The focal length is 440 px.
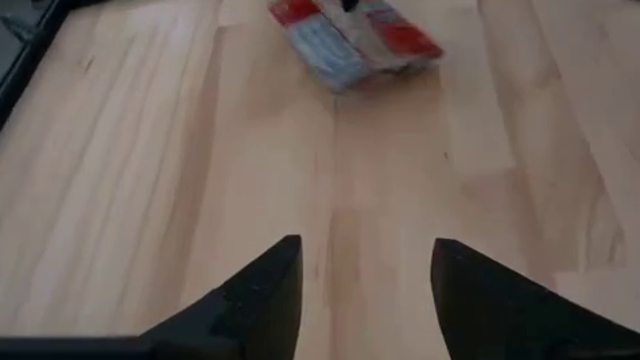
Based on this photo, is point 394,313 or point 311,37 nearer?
point 394,313

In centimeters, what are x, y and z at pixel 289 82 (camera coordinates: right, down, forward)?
(-2.8, -8.9, 40.4)

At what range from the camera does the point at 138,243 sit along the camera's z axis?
346 mm

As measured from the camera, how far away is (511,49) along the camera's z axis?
1.169ft

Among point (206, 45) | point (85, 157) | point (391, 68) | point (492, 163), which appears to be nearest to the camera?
point (492, 163)

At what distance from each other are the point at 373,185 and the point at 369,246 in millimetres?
48

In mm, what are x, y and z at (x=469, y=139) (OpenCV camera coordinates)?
(110, -30, 318)

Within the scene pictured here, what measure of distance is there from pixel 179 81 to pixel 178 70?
0.061 feet

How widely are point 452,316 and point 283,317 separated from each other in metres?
0.036

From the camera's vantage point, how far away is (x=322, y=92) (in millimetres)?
386

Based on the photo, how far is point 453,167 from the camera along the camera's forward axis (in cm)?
30.8

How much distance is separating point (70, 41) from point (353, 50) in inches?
15.47

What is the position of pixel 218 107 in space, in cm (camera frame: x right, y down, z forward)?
(-9.4, -6.8, 41.3)

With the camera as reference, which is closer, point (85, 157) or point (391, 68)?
point (391, 68)

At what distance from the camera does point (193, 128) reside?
1.330 ft

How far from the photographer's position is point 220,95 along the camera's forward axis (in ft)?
1.382

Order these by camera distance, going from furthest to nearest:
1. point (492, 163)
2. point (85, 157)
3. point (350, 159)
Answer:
point (85, 157), point (350, 159), point (492, 163)

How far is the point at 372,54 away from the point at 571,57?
0.520ft

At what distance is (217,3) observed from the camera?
20.27 inches

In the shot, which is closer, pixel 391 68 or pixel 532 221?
pixel 532 221

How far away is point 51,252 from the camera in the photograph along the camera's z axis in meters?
0.363

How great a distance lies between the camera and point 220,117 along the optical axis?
1.324ft

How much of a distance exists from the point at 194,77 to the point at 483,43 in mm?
279
